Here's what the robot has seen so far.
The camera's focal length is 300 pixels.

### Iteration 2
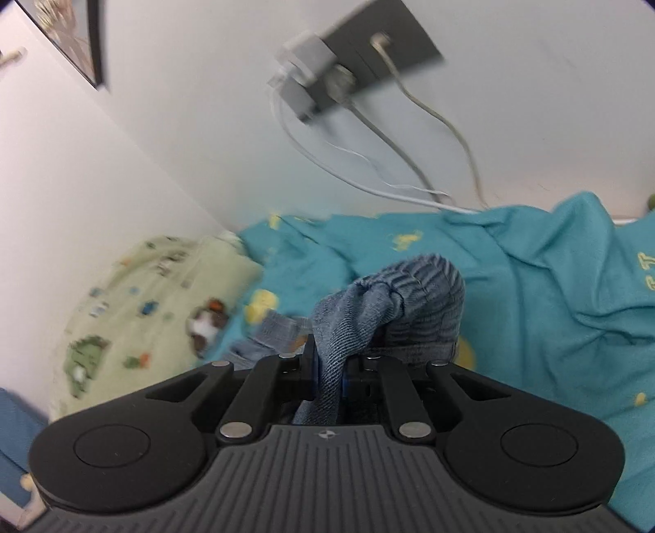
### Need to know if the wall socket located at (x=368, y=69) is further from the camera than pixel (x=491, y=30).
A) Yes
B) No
A) Yes

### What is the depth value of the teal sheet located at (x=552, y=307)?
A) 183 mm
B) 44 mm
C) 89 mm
A) 183 mm

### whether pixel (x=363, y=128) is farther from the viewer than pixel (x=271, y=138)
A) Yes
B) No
B) No

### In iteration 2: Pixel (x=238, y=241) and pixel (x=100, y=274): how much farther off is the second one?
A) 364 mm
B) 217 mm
B) 217 mm

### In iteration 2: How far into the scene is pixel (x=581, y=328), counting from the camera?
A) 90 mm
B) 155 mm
B) 155 mm


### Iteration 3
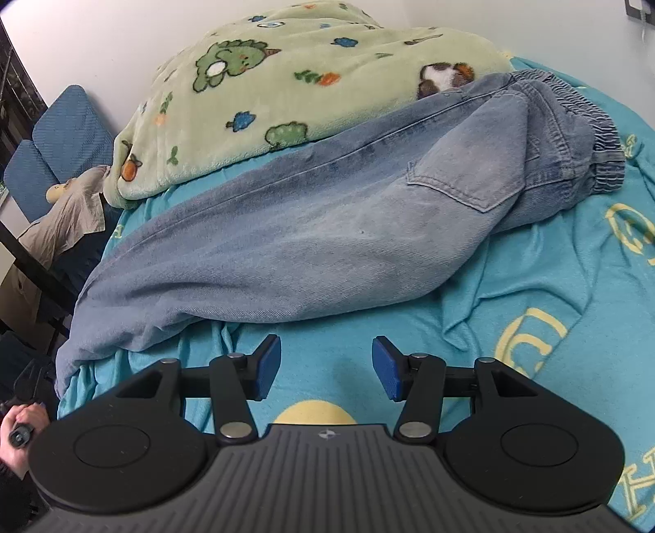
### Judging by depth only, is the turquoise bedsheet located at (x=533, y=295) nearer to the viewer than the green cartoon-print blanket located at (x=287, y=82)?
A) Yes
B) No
A) Yes

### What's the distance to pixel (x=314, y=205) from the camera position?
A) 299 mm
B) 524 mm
A) 299 mm

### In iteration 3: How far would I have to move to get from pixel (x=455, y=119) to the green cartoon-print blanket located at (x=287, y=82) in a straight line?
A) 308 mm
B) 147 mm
A) 308 mm

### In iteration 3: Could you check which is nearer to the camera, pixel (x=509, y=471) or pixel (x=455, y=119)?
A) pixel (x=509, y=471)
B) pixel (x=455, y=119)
A) pixel (x=509, y=471)

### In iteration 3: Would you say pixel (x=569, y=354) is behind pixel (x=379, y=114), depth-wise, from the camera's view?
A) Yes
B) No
B) No

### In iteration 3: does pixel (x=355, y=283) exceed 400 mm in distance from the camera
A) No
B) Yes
A) No

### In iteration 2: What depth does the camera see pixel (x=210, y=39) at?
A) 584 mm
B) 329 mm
B) 329 mm

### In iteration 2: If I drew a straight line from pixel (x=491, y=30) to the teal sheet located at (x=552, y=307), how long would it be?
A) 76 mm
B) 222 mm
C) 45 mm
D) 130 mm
B) 222 mm

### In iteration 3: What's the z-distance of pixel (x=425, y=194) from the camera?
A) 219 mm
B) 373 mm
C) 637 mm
A) 219 mm

